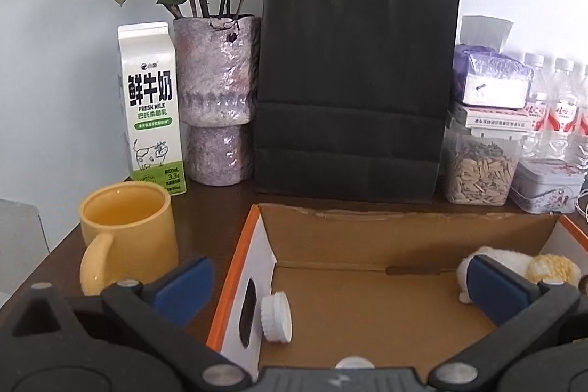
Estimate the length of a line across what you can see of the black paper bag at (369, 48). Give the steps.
Actual span ≈ 24.6 cm
Edges: (260, 38), (452, 56)
Span in the image = √((452 - 260)² + (56 - 38)²) = 193 px
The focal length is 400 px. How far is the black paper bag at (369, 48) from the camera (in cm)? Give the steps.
Depth = focal length × actual span / span in the image = 400 × 24.6 / 193 = 51.0 cm
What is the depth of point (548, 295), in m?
0.085
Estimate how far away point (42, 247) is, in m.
0.739
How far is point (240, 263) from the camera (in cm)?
28.5
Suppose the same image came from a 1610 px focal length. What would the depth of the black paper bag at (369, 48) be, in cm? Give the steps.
Depth = focal length × actual span / span in the image = 1610 × 24.6 / 193 = 205.2 cm
